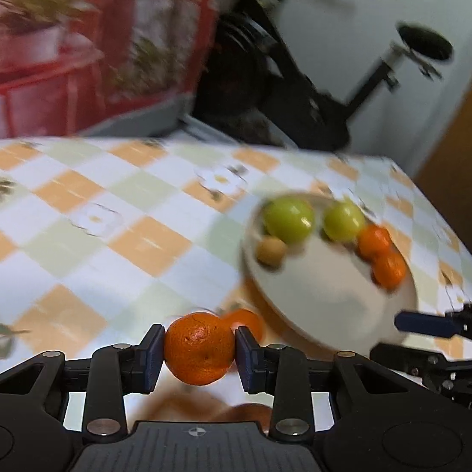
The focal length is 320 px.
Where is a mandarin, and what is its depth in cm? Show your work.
Location: (199, 350)
Edges: (199, 312), (199, 386)
Apparent size = 386 - 312 = 74 px
True size ~ 3.5 cm
Distance = focal length * true size / apparent size = 320 * 3.5 / 74 = 15.1 cm
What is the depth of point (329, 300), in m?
0.280
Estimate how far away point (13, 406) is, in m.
0.062
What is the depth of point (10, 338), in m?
0.203
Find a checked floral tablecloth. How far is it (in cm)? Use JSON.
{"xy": [55, 233], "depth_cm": 27.2}
